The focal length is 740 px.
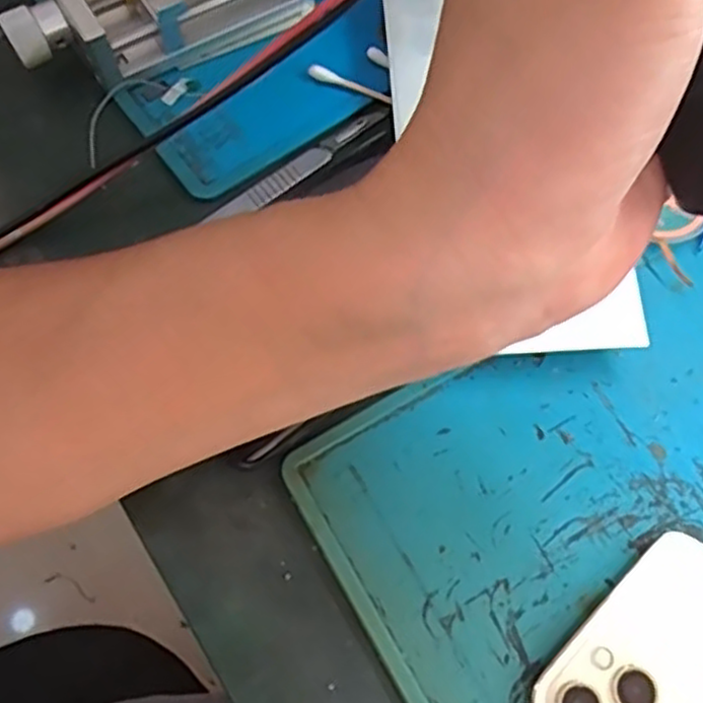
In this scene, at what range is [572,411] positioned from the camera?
0.846ft

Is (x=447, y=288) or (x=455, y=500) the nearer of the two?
(x=447, y=288)

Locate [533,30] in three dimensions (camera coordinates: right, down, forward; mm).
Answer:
(31, -55, 124)

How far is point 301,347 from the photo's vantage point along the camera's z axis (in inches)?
6.28

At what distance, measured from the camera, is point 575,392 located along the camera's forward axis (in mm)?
260

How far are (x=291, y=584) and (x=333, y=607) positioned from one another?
0.015 metres

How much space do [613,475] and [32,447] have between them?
181mm

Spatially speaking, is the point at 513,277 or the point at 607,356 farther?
the point at 607,356

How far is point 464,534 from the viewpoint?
242mm

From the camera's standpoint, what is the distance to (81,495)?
0.215m

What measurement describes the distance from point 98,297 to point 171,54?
15.1 cm

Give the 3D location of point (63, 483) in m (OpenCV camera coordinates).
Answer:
(-0.079, 0.036, 0.207)

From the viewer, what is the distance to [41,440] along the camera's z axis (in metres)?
0.195

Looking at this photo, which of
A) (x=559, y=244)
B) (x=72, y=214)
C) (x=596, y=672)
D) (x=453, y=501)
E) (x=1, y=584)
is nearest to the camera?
(x=559, y=244)

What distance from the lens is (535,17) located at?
0.124m

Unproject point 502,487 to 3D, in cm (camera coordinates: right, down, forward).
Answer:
(5.1, 4.5, 24.8)

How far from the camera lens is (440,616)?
0.234 meters

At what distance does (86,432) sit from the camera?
0.193m

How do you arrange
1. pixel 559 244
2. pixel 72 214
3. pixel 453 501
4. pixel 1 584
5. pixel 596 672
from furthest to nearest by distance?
1. pixel 1 584
2. pixel 72 214
3. pixel 453 501
4. pixel 596 672
5. pixel 559 244

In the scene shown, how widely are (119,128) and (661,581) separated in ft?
0.835

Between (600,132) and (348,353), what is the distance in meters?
0.068

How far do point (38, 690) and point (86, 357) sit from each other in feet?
1.655
